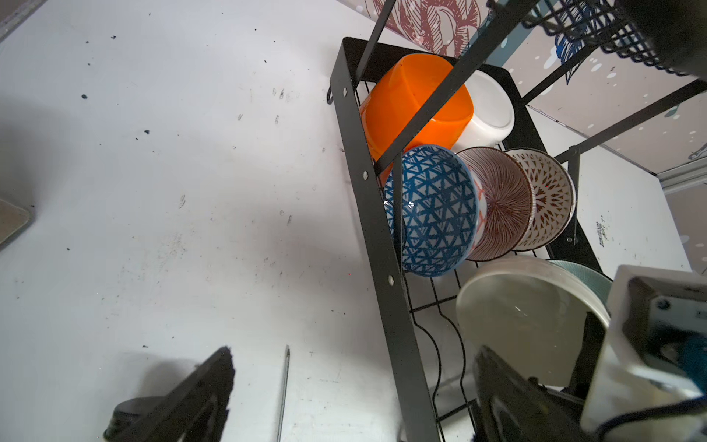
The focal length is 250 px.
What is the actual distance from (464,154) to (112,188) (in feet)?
1.125

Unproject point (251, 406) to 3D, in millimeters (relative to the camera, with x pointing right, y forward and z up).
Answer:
(-82, 202, -146)

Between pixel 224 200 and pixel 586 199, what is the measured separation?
2.025 ft

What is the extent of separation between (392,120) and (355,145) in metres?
0.045

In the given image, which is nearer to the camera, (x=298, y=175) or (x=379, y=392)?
(x=379, y=392)

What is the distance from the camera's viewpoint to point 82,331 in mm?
183

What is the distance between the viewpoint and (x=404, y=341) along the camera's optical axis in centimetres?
20.3

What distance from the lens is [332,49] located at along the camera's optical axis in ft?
1.203

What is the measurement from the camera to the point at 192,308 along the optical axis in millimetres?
210

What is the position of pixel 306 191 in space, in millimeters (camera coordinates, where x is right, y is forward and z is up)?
(-51, 280, 26)

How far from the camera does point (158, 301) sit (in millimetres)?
204

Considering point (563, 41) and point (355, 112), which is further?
point (563, 41)

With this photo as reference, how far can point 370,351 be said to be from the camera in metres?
0.249

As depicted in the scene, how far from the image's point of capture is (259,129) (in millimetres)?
284

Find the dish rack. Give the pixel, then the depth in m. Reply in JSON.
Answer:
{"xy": [376, 229], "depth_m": 0.231}

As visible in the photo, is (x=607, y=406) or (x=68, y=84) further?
(x=68, y=84)

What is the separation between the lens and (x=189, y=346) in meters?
0.201

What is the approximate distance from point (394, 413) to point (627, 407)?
171mm
